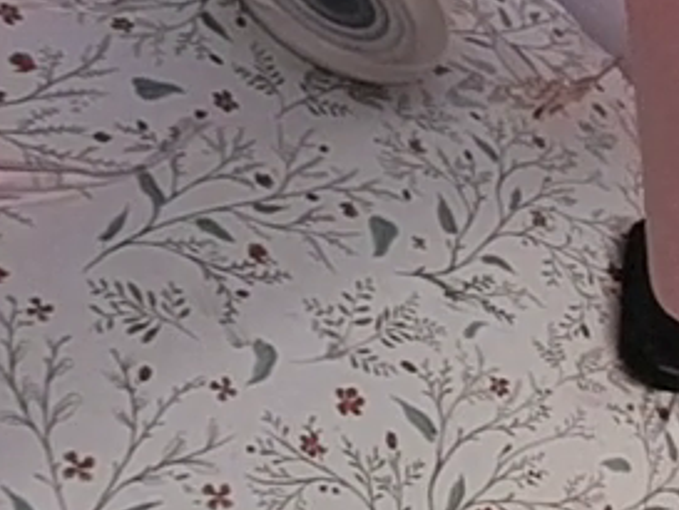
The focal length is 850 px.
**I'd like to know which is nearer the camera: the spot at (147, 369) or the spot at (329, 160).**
the spot at (147, 369)

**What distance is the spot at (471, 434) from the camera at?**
0.453 m

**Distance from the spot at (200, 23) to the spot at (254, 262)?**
0.186 m

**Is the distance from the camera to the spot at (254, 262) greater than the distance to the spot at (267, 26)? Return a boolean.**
false

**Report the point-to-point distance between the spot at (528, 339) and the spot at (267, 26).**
0.269 m

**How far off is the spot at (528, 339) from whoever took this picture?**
0.521 m

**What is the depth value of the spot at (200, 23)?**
0.539 m

